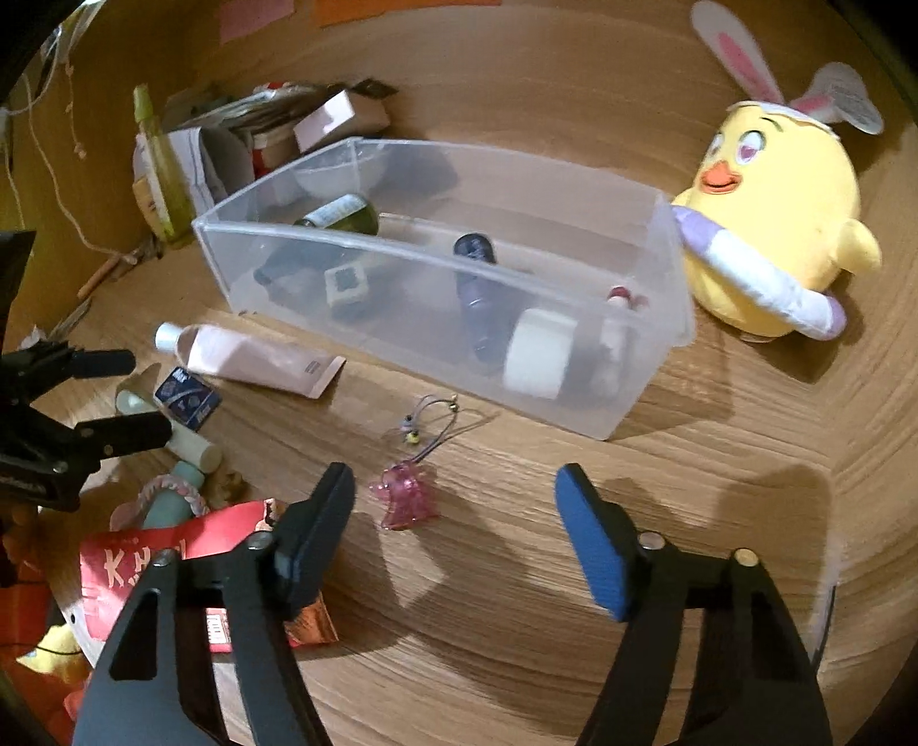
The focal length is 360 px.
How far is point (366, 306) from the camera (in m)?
0.15
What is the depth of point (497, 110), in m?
0.27
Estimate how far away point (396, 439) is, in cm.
15.7
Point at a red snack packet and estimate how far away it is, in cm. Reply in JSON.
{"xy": [225, 532], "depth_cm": 10.0}
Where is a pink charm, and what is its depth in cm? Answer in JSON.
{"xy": [405, 497], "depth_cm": 13.8}
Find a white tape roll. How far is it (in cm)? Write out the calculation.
Location: (537, 359)
Opposite edges: (508, 345), (569, 360)
Apparent span = √((569 - 508)² + (360 - 345)²) = 63 px
Physical span ≈ 2.4 cm
Depth = focal length × physical span / apparent span = 360 × 2.4 / 63 = 13.7 cm
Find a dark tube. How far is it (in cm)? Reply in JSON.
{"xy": [479, 299], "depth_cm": 12.1}
